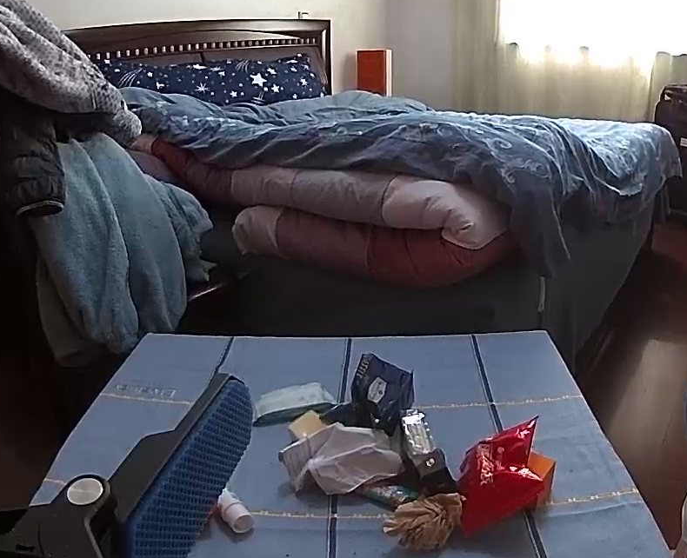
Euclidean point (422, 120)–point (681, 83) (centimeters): 243.6
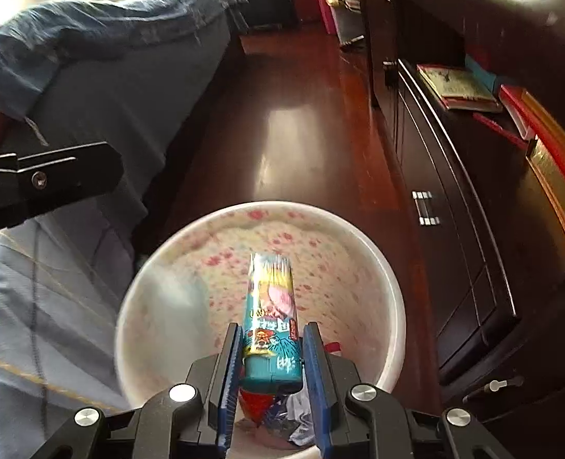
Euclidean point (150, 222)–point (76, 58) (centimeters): 51.6
